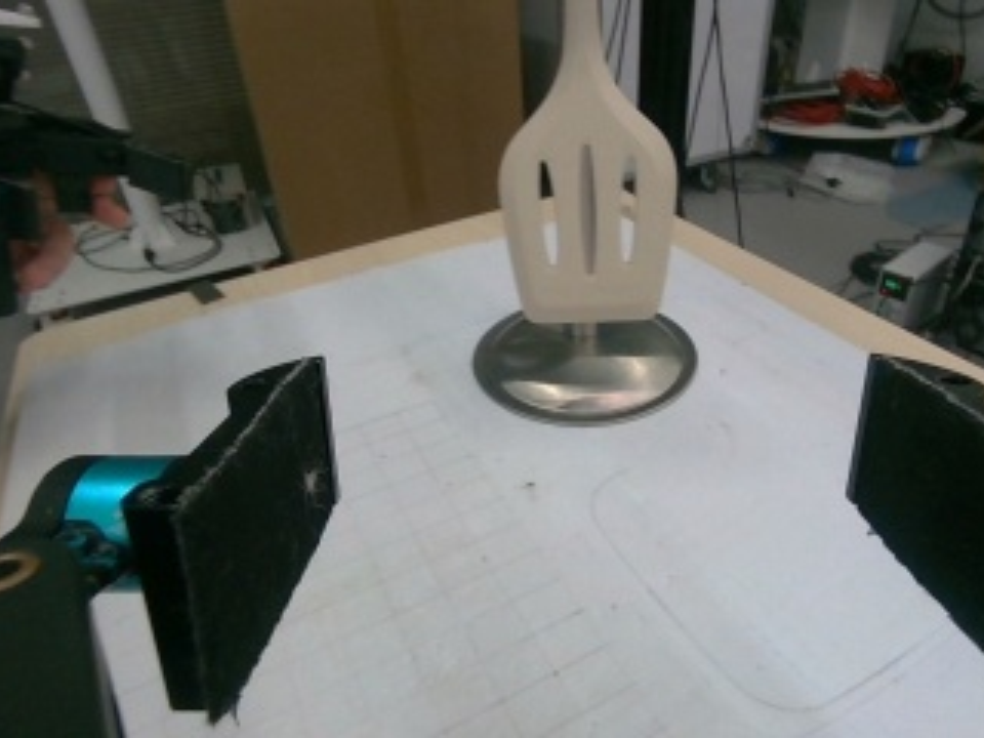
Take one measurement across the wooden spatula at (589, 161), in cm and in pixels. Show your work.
Physical span: about 9.4 cm
Edge pixels: (502, 161), (671, 161)
Apparent span = 671 - 502 = 169 px
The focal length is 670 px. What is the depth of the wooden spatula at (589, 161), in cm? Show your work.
Depth = focal length * physical span / apparent span = 670 * 9.4 / 169 = 37.3 cm
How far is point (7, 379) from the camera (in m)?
1.64
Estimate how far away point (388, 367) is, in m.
0.46
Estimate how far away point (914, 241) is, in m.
2.03
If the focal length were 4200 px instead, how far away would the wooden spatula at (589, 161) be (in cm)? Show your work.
Depth = focal length * physical span / apparent span = 4200 * 9.4 / 169 = 233.6 cm
